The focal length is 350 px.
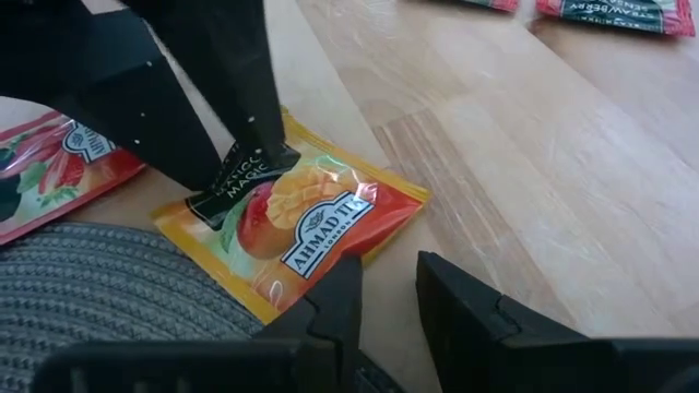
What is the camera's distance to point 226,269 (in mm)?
108

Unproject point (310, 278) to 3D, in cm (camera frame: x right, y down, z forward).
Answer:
(-1.2, 2.3, 10.4)

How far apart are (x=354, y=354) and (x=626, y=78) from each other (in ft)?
0.487

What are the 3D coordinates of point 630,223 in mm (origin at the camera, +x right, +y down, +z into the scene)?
(85, 7, 107)

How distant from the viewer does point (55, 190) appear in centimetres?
13.1

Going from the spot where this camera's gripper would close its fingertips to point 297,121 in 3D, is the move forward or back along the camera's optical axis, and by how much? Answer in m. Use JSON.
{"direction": "forward", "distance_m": 0.029}

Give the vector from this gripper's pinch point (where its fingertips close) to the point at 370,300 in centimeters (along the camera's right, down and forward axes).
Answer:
(-0.5, 0.9, -1.0)

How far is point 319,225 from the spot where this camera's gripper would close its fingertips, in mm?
23

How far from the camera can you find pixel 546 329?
6.1 cm

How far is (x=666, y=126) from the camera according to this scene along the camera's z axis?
0.411 ft

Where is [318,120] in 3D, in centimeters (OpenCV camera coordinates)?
(-1.4, -3.1, 13.9)

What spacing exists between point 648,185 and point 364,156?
93 millimetres

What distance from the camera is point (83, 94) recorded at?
9.9 centimetres

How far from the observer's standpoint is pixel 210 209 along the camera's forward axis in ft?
0.389

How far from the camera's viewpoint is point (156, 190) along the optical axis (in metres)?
0.128

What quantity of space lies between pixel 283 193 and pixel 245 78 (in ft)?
0.124

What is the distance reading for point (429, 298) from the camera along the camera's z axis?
9.2 cm

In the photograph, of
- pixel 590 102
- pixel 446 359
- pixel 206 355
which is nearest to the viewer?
pixel 206 355

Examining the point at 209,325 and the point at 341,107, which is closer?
the point at 209,325

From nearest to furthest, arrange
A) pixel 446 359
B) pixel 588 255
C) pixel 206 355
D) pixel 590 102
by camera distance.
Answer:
pixel 206 355, pixel 446 359, pixel 588 255, pixel 590 102

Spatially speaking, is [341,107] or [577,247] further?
[341,107]

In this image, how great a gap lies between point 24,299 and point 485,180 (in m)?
0.153

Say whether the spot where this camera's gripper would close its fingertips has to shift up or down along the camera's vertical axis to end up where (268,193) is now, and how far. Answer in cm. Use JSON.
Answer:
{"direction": "up", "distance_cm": 2.1}

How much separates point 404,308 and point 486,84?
99mm

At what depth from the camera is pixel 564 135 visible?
127 mm

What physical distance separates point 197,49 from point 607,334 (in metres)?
0.130

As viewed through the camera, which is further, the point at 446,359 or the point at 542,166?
the point at 542,166
